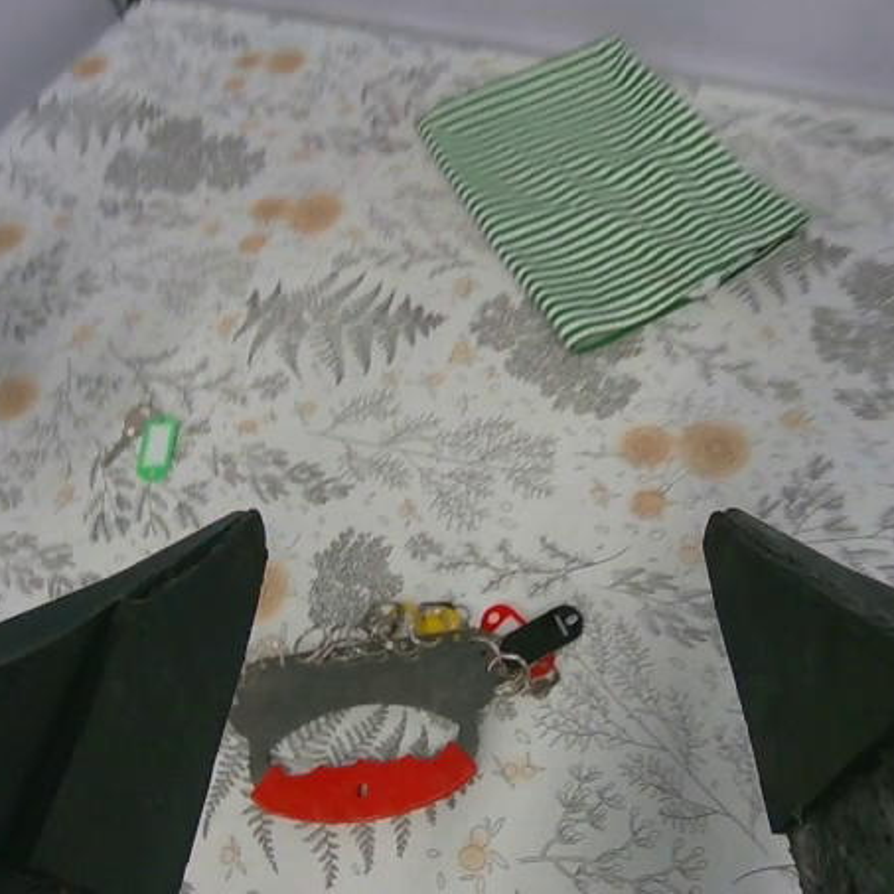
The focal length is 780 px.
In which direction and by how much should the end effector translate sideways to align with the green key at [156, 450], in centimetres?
With respect to the gripper tips, the lateral displacement of the green key at [156, 450] is 22.5 centimetres left.

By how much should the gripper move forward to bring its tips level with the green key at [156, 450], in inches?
The fingertips would come level with the green key at [156, 450] after a forward move of 9.4 inches.

